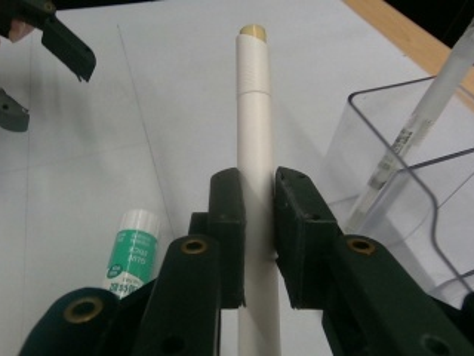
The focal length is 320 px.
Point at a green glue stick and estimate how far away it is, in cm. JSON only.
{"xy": [131, 266], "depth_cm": 17.3}
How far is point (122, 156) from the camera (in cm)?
25.3
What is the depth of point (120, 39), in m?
0.357
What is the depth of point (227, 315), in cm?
18.3
